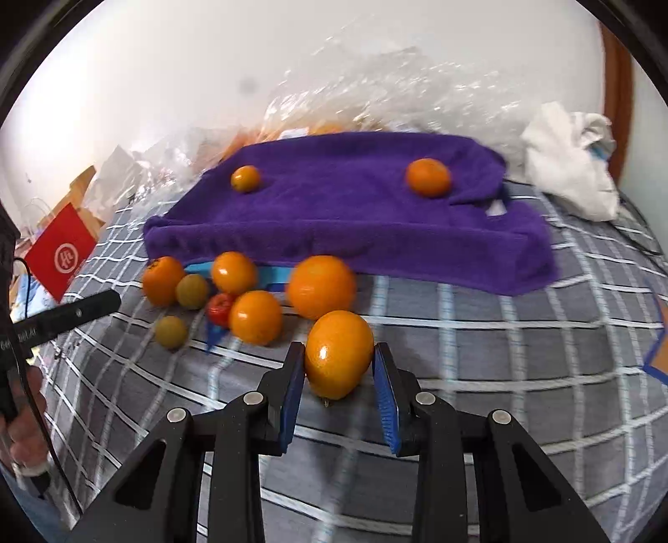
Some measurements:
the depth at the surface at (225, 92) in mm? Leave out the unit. 385
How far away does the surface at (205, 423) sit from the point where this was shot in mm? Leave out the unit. 66
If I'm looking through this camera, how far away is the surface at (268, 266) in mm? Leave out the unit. 192
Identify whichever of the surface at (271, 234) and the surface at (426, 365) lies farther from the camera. surface at (271, 234)
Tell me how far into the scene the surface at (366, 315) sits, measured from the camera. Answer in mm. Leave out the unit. 155
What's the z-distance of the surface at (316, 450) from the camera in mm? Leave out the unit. 103
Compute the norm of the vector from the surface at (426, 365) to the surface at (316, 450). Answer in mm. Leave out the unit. 70
